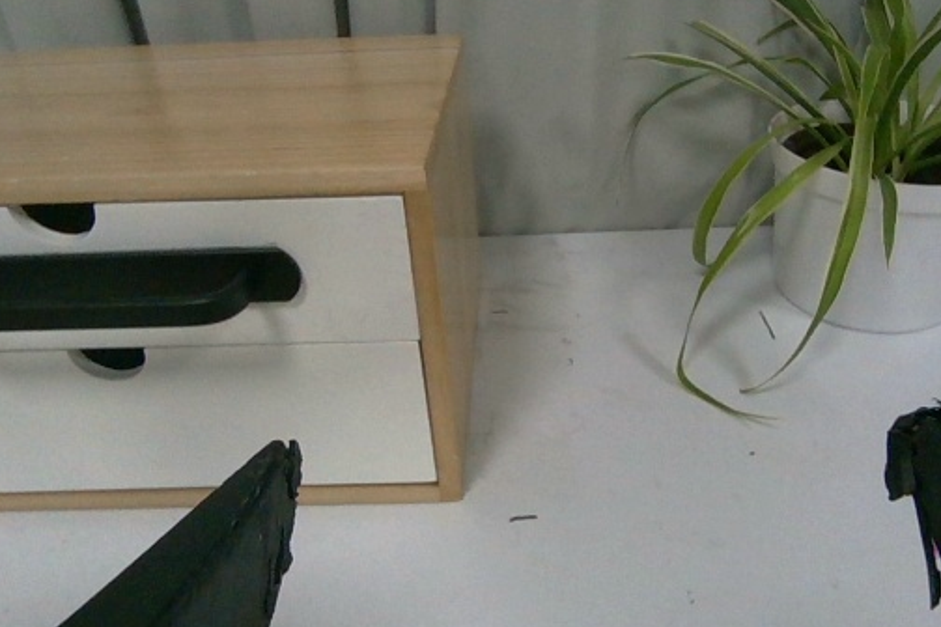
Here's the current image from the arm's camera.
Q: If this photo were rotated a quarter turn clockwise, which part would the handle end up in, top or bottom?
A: Top.
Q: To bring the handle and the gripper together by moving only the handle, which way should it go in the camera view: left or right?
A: Right.
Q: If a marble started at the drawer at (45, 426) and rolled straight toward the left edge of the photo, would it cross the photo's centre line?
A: No.
